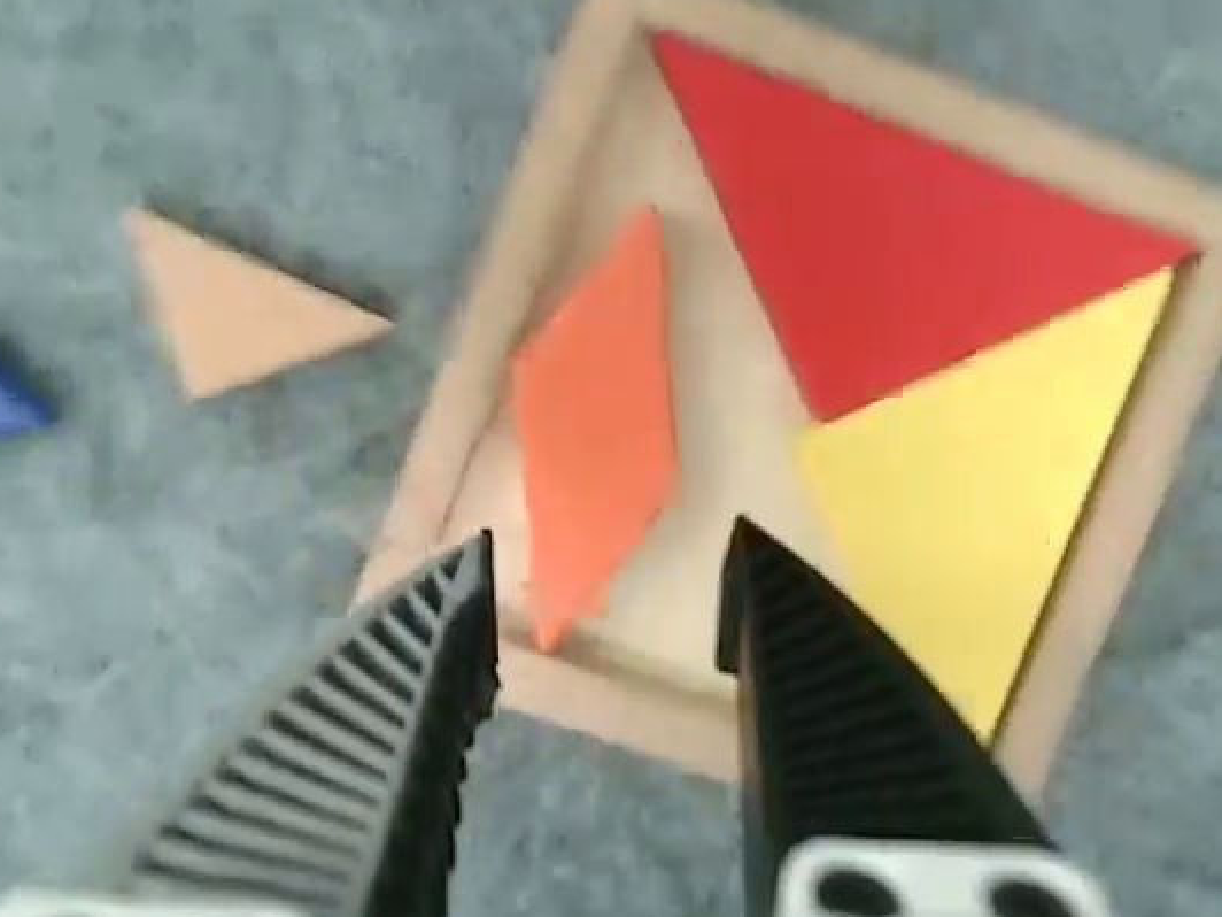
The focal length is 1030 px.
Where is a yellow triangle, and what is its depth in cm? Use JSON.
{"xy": [1000, 490], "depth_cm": 17.9}
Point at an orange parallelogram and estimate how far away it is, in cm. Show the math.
Location: (591, 424)
Opposite edges: (514, 434), (675, 426)
Span in pixels = √((675 - 514)² + (434 - 426)²) = 161 px
Real span ≈ 2.7 cm
Distance from the camera = focal length × real span / span in pixels = 1030 × 2.7 / 161 = 17.3 cm
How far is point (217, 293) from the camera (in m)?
0.168
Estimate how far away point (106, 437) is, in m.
0.176
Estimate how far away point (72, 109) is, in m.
0.174
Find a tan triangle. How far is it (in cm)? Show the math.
Location: (230, 306)
Opposite edges: (201, 395), (261, 261)
Span in pixels = √((261 - 201)² + (395 - 261)²) = 147 px
Real span ≈ 2.4 cm
Distance from the camera = focal length × real span / span in pixels = 1030 × 2.4 / 147 = 16.8 cm
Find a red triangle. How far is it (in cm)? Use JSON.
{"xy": [885, 228], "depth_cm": 17.5}
